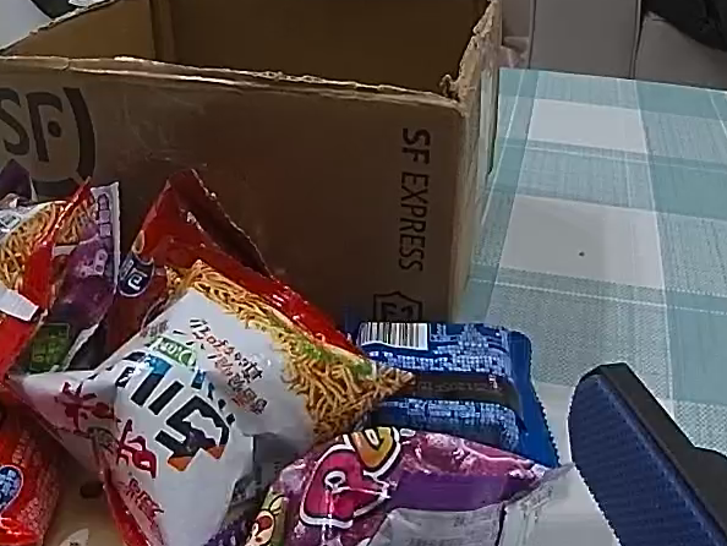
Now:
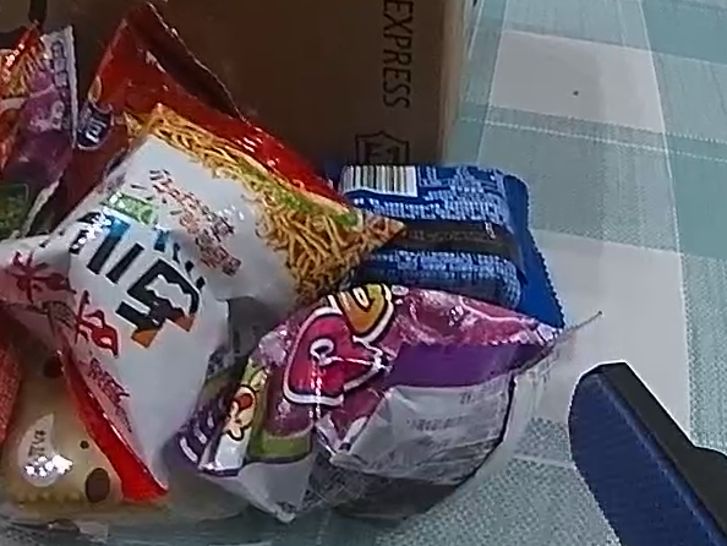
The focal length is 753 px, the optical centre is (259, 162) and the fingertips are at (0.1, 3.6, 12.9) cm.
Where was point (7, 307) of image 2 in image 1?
[54, 431]
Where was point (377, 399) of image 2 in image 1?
[381, 521]
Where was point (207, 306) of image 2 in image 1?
[235, 439]
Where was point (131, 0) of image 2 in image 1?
[174, 164]
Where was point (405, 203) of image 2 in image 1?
[416, 356]
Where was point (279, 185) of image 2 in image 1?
[303, 337]
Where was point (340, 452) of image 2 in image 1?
out of view
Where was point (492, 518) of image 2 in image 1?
out of view
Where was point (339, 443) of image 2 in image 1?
out of view
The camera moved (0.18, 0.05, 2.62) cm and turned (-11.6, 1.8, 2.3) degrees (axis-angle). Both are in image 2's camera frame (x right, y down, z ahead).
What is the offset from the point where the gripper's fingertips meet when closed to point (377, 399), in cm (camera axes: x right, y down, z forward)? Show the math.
Match in image 1: (381, 521)
Lens distortion: too large to triangulate
Depth ≈ 14.6 cm
Right of the camera ≈ 2.4 cm
Down from the camera ≈ 4.8 cm
From the fingertips = (right, down, depth) - fingertips = (2.4, 4.8, 14.6) - (0.1, 3.6, 12.9) = (2.3, 1.2, 1.7) cm
If I closed now, would that point be between the fingertips? maybe
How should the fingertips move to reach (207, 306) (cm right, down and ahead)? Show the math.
Match in image 1: (235, 439)
Lens distortion: too large to triangulate
Depth ≈ 16.5 cm
Right of the camera = (x - centre x) * depth / focal length = (207 - 259) * 16.5 / 753 = -1.1 cm
Down from the camera = (y - centre y) * depth / focal length = (306 - 162) * 16.5 / 753 = 3.2 cm
From the fingertips = (right, down, depth) - fingertips = (-1.1, 3.2, 16.5) - (0.1, 3.6, 12.9) = (-1.2, -0.4, 3.6) cm
If I closed now, would that point be between the fingertips? no
